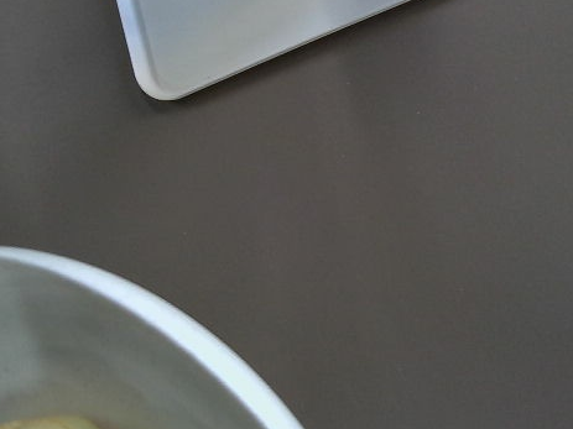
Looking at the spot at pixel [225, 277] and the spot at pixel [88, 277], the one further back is the spot at pixel [225, 277].
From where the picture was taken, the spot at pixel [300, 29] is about forty-five centimetres away.
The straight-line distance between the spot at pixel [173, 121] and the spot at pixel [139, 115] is four centimetres.
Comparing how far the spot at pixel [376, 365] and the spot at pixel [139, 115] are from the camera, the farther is the spot at pixel [139, 115].
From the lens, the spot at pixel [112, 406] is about eighteen centimetres away.
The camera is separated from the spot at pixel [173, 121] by forty-nine centimetres.
